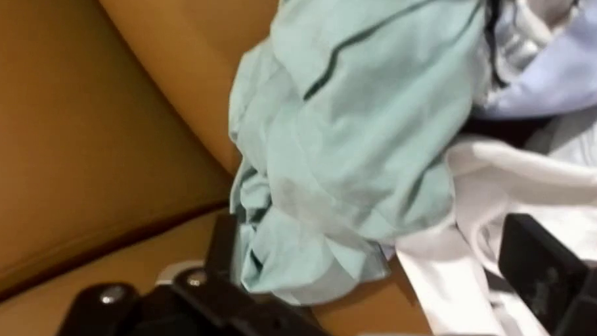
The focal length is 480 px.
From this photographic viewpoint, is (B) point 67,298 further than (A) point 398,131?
Yes

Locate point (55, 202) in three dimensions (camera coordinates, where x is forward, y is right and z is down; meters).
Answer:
(0.435, -0.224, 0.031)

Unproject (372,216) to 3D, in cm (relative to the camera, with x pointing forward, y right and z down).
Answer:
(24.6, 3.7, 2.5)

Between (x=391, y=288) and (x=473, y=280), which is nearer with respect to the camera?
(x=473, y=280)

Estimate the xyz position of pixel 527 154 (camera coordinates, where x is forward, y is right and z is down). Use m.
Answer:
(0.235, 0.110, -0.006)

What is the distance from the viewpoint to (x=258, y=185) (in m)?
0.387

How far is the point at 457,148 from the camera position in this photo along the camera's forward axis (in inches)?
9.51

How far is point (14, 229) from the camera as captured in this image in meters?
0.408

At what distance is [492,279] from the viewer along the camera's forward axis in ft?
0.914

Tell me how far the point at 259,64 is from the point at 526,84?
0.552ft

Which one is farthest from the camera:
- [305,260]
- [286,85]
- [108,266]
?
[108,266]

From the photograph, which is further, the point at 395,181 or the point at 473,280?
the point at 473,280

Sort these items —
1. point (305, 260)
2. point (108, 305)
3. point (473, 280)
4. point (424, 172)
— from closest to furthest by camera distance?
point (108, 305)
point (424, 172)
point (473, 280)
point (305, 260)

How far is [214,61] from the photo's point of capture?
487mm

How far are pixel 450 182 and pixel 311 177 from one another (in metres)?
0.073

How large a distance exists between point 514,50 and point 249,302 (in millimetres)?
192

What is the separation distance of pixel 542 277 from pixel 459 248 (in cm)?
13.7

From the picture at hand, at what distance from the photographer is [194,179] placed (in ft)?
1.720

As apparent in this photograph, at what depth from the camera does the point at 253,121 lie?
1.055 feet

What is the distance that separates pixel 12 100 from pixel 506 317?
0.466 m

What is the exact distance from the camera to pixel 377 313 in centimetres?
40.4

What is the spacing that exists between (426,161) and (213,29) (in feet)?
1.041

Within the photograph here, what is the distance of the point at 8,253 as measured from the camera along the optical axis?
0.397 metres
